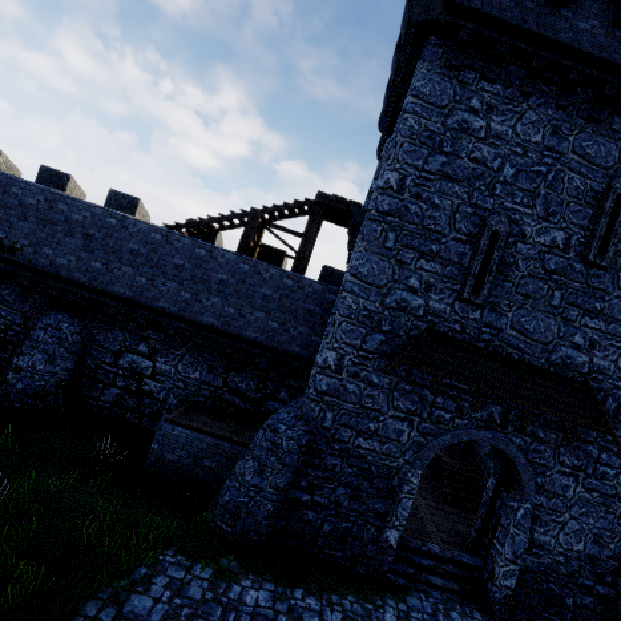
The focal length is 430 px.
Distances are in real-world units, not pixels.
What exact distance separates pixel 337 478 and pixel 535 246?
26.2 ft

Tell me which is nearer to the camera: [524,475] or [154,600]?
[154,600]

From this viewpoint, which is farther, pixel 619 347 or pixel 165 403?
pixel 165 403

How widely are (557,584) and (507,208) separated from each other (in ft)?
33.2

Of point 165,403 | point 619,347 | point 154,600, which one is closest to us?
point 154,600

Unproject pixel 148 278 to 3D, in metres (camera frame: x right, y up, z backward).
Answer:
(-5.21, 1.03, -14.57)

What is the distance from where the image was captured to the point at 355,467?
1093 cm

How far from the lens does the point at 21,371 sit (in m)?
14.0

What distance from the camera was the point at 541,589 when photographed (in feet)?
34.6

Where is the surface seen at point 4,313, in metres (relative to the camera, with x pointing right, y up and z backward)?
(-10.09, -0.11, -15.36)

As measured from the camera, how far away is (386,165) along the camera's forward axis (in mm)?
11187

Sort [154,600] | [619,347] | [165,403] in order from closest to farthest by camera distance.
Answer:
1. [154,600]
2. [619,347]
3. [165,403]

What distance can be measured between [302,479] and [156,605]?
4.19 m

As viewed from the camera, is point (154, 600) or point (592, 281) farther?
point (592, 281)

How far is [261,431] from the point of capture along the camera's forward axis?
1131 cm

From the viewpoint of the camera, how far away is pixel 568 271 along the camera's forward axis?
10.7 m

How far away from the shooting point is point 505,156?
35.5 ft

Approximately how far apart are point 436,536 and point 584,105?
12877 millimetres

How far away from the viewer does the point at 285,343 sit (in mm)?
14266

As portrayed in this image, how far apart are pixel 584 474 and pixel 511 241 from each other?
21.5 feet

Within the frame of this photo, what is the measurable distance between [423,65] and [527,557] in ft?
43.8

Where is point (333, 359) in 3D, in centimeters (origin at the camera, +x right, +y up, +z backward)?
(63, -129, -1108)

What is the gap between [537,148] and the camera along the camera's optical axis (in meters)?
10.8
